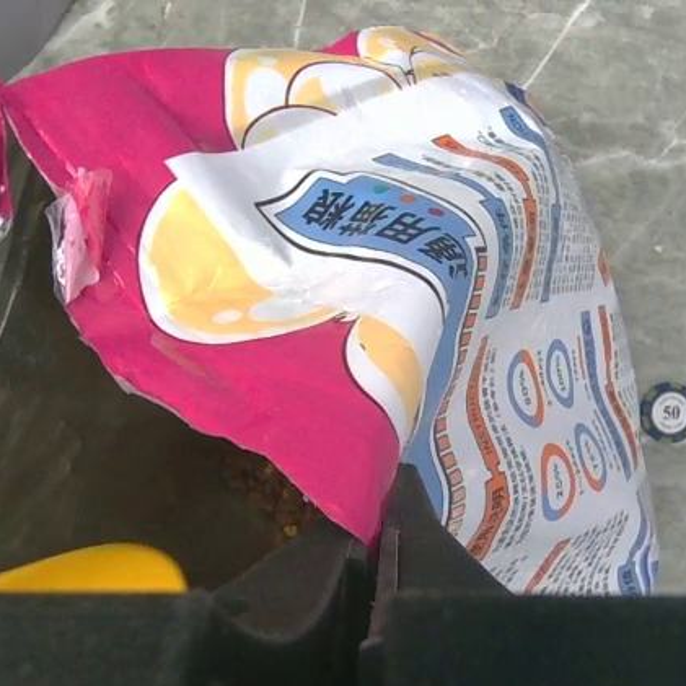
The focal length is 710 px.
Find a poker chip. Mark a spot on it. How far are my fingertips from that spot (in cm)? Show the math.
Where the fingertips would meet: pixel (386, 477), depth ≈ 14.9 cm
Poker chip: pixel (672, 411), depth ≈ 45.9 cm
Forward = object depth - fingertip depth = 45.9 - 14.9 = 31.0 cm
Right of the fingertips ≈ 17.4 cm
Down from the fingertips ≈ -0.3 cm
Total distance = sqrt(forward^2 + right^2 + down^2) = sqrt(31.0^2 + 17.4^2 + (-0.3)^2) = 35.6 cm
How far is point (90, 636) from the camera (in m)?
0.03
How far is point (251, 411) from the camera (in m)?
0.12
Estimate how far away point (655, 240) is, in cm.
45.4
